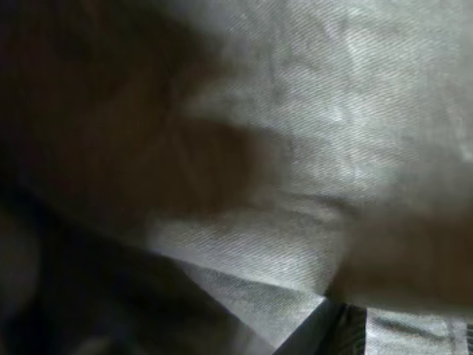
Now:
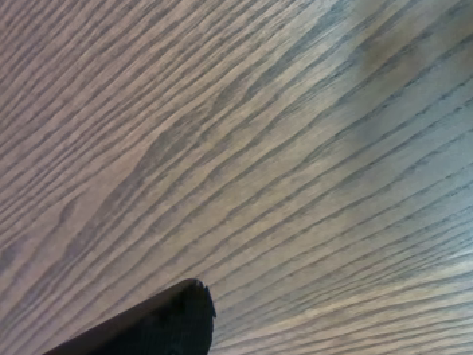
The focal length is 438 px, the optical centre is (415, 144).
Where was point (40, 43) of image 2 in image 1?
out of view
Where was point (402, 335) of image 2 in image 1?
out of view
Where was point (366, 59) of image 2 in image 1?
out of view
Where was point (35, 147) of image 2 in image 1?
out of view
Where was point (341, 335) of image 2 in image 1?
out of view
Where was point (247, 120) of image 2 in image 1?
out of view
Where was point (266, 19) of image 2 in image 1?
out of view
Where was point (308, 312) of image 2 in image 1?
out of view
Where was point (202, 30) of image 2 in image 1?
out of view
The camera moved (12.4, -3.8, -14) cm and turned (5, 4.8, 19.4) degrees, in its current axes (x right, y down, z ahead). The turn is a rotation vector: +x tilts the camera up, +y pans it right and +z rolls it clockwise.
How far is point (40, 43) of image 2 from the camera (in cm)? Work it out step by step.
In image 1: out of view, so can't triangulate
Depth ≈ 18.8 cm
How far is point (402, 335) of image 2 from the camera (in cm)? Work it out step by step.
In image 1: out of view, so can't triangulate
Depth ≈ 23.7 cm
